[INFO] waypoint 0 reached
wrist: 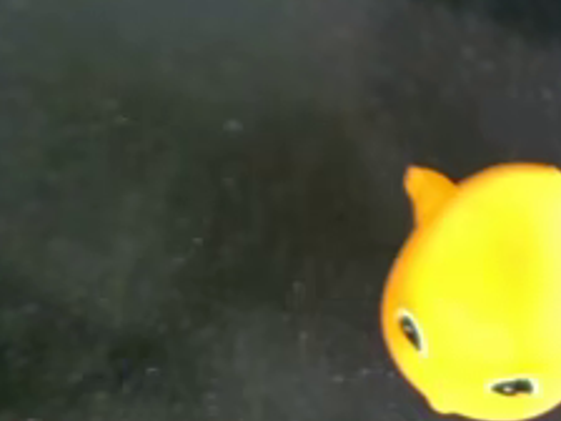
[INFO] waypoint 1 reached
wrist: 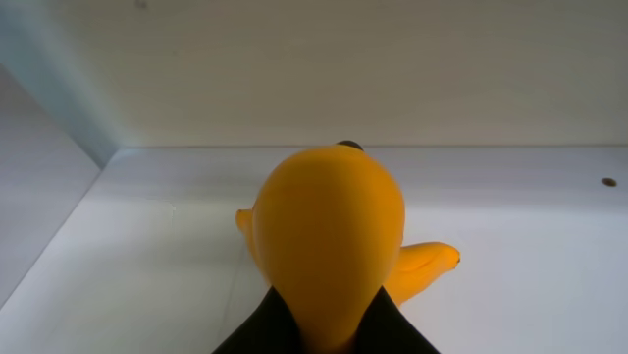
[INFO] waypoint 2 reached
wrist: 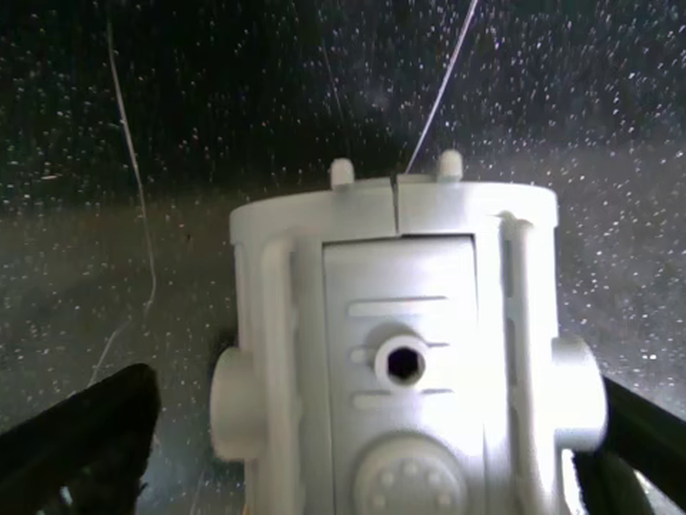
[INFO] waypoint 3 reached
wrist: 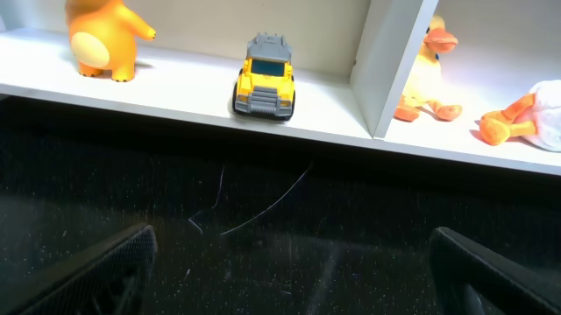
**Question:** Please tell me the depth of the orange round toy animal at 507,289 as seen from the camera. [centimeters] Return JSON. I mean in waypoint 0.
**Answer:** {"estimate_cm": 19.4}

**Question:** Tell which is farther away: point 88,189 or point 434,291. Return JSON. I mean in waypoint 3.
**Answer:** {"estimate": "point 88,189"}

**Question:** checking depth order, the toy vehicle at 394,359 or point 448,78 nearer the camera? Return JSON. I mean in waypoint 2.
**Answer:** {"estimate": "toy vehicle at 394,359"}

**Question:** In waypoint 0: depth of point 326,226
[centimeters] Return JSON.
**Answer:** {"estimate_cm": 34.7}

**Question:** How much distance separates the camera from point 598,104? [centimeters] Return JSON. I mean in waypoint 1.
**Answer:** {"estimate_cm": 20.9}

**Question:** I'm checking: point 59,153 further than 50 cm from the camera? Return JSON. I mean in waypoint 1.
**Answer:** {"estimate": false}

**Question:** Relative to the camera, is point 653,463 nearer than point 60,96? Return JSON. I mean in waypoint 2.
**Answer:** {"estimate": true}

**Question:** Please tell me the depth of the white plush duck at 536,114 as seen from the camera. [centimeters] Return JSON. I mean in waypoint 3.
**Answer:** {"estimate_cm": 30.7}

